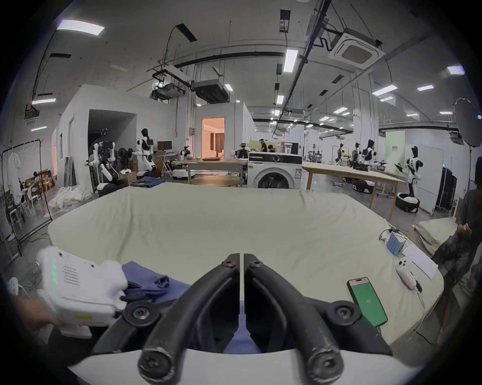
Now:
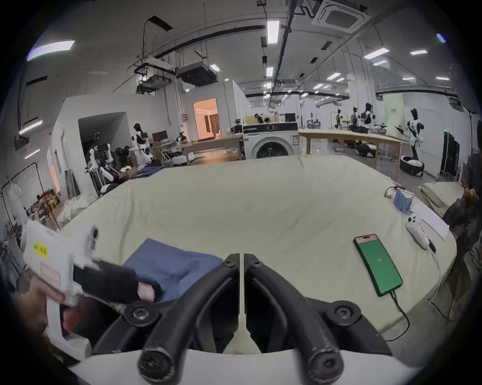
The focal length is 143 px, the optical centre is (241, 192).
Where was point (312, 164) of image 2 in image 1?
[313, 202]
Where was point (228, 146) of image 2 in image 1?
[231, 169]
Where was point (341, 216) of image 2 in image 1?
[337, 258]
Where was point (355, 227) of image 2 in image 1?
[350, 269]
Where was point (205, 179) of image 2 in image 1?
[208, 203]
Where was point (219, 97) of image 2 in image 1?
[228, 117]
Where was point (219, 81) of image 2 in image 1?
[230, 101]
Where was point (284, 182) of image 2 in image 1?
[286, 218]
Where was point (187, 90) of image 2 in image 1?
[198, 105]
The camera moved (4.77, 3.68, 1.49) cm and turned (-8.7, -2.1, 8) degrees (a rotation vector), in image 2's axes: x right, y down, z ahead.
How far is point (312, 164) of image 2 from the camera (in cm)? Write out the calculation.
Match in image 1: (313, 202)
Lens distortion: too large to triangulate
Estimated depth ≈ 80.4 cm
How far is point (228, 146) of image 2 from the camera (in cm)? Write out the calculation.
Match in image 1: (231, 169)
Lens distortion: small
Without the rotation = (231, 169) rotated by (8.7, 2.1, -8) degrees = (231, 147)
Shift in x = 231 - 228 = 3 px, too small to triangulate
Estimated depth ≈ 162.8 cm
